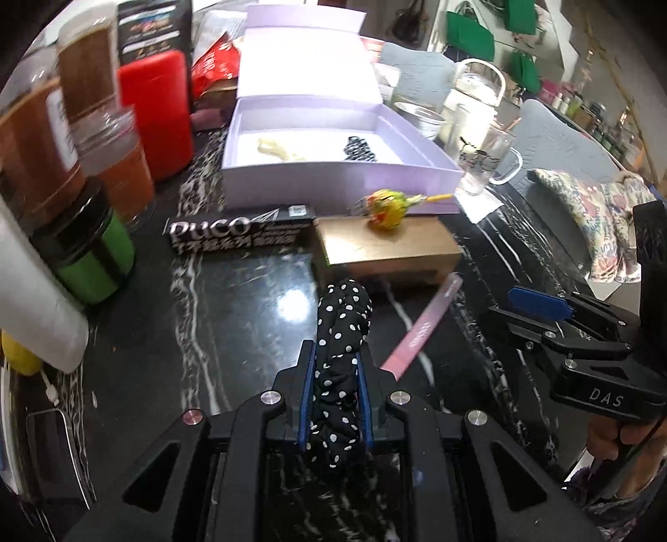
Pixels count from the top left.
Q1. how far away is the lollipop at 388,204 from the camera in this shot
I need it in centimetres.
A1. Roughly 15.1 cm from the viewpoint.

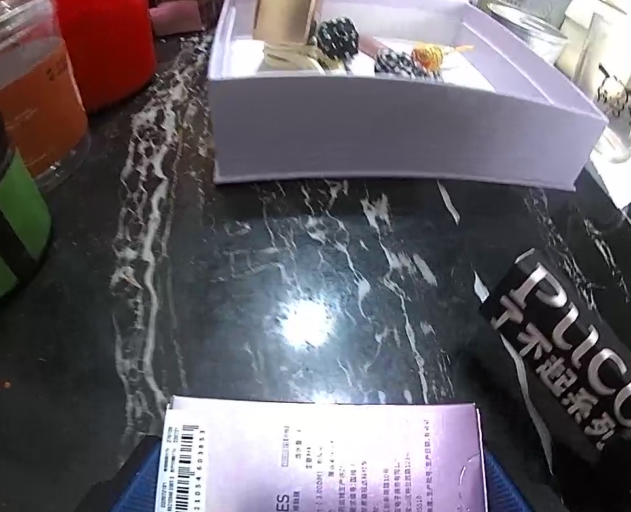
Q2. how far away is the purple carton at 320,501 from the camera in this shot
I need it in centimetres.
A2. Roughly 9.1 cm from the viewpoint.

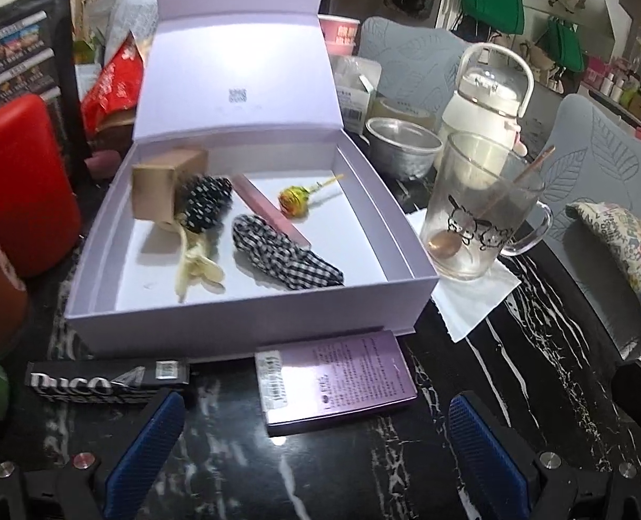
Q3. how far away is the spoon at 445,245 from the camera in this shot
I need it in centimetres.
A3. Roughly 24.8 cm from the viewpoint.

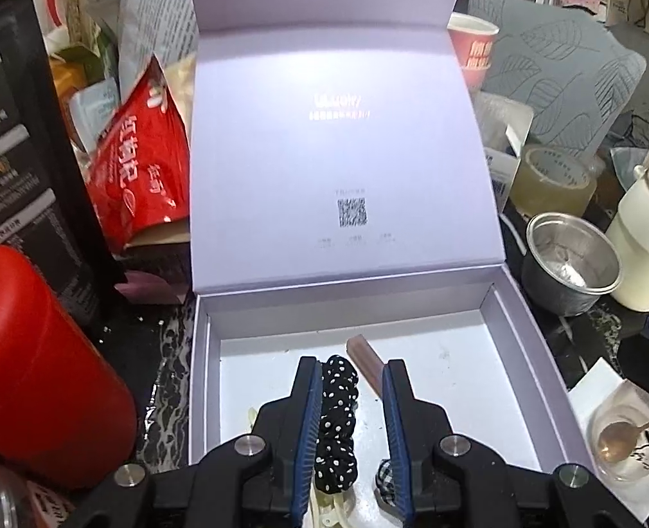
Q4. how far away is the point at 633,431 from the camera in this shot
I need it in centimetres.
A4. Roughly 16.9 cm from the viewpoint.

